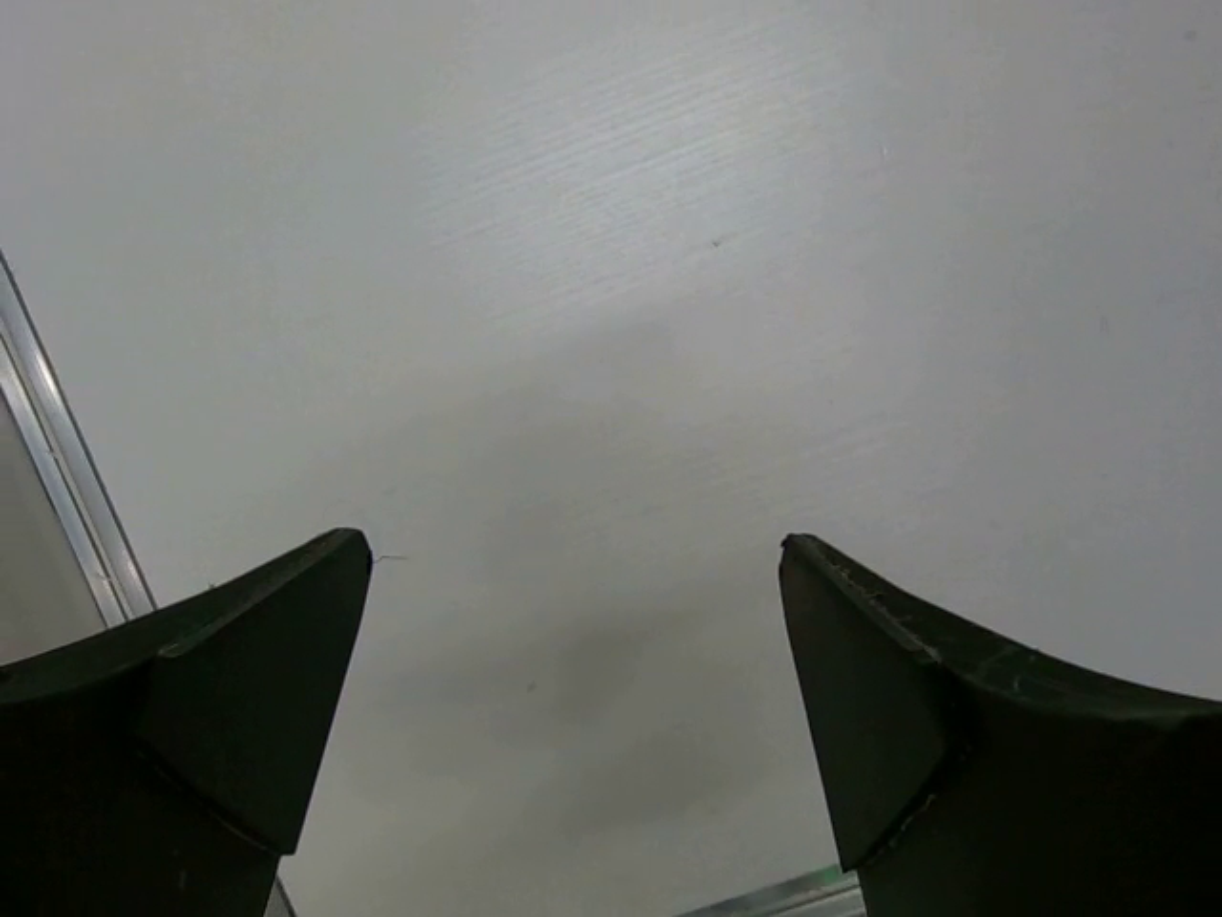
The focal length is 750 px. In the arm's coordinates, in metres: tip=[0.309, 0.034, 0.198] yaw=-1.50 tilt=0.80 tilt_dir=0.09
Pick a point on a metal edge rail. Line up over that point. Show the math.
Metal edge rail: at (58, 459)
Where the gripper would land: (596, 467)
Offset right in the image ≈ -0.256 m
Offset up in the image ≈ 0.002 m
Image right, in the arm's axes = (cos(yaw), sin(yaw)) = (cos(-1.50), sin(-1.50)) = (0.071, -0.997)
Image up, in the arm's axes = (-sin(yaw), cos(yaw)) = (0.997, 0.071)
Move = offset right × image right + offset up × image up = -0.256 × (0.071, -0.997) + 0.002 × (0.997, 0.071) = (-0.016, 0.255) m
Goal = tip + move = (0.309, 0.034) + (-0.016, 0.255) = (0.293, 0.289) m
Distance to move = √((-0.016)² + 0.255²) = 0.256 m
Lined up before the move (within 0.02 m)? 0.256 ≥ 0.02, so no
